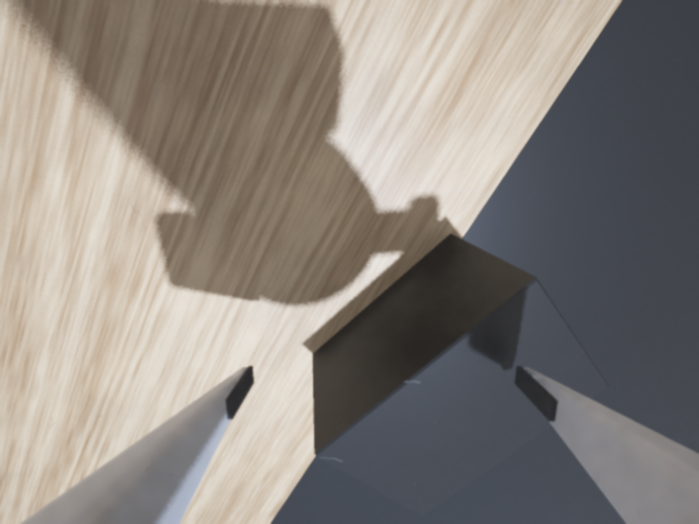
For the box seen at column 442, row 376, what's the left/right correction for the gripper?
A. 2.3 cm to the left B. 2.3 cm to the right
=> B. 2.3 cm to the right
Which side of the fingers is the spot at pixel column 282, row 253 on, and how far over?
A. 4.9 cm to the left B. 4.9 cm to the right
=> A. 4.9 cm to the left
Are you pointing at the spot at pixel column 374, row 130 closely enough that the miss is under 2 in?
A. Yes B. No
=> B. No
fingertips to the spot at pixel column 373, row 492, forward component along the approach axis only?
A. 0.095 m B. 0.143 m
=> A. 0.095 m
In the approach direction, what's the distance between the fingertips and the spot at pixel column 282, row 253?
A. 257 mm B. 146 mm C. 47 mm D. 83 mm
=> C. 47 mm
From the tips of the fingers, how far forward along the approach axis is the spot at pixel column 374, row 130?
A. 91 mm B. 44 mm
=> B. 44 mm
